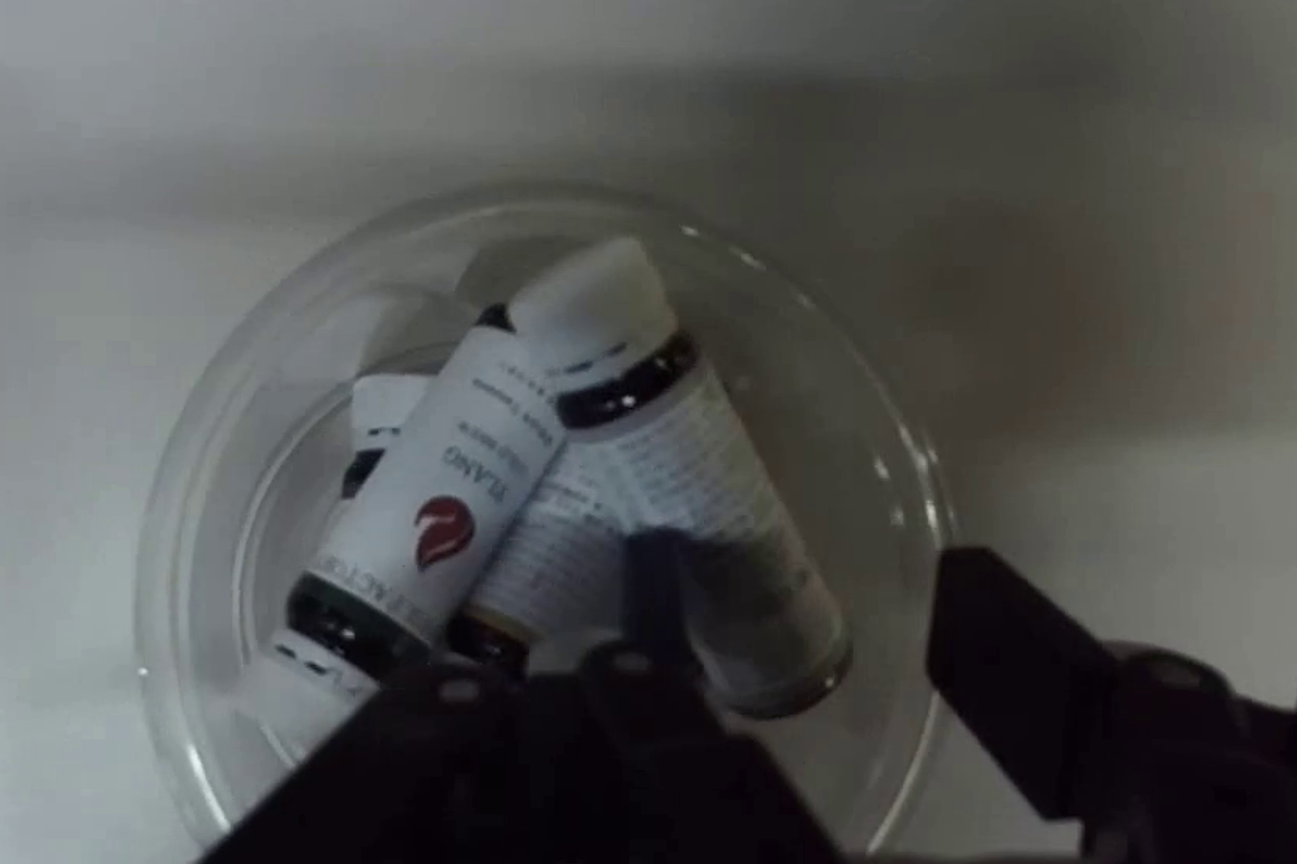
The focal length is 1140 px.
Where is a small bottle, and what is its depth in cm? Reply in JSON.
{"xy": [413, 537], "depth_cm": 16.2}
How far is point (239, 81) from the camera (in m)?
0.223
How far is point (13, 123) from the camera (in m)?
0.210
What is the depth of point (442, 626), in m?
0.168
